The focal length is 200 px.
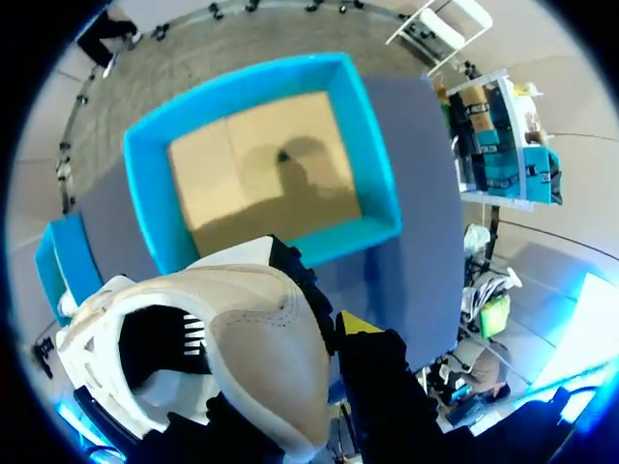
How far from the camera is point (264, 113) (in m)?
0.331

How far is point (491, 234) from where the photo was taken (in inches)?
58.39

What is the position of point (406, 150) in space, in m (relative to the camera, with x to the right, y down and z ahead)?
(0.192, -0.203, 0.412)

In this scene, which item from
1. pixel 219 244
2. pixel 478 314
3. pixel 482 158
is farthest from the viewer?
pixel 478 314

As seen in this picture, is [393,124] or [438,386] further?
[438,386]

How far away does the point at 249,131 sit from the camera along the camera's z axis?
1.098ft

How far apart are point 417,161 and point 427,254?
23.9cm

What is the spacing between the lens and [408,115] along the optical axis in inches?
15.50

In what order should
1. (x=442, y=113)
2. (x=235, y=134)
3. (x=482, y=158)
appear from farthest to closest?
(x=482, y=158), (x=442, y=113), (x=235, y=134)

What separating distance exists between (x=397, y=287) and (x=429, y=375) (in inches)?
90.17

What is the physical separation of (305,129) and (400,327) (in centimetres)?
57.0

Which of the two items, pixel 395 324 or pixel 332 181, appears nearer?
pixel 332 181

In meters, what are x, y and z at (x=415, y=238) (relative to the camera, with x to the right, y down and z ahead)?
(0.226, 0.001, 0.465)

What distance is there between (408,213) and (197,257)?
0.475 meters

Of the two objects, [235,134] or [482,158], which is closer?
[235,134]

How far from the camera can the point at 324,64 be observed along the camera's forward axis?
0.230 meters

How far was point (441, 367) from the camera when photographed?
1.396 meters

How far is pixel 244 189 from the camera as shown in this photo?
360 millimetres

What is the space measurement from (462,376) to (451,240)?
165.2 centimetres

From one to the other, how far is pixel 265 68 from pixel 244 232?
296 millimetres

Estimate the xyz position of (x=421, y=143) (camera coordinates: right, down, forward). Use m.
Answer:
(0.237, -0.229, 0.415)

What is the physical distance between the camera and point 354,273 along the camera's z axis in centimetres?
45.2

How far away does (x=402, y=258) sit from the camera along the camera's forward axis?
470 mm
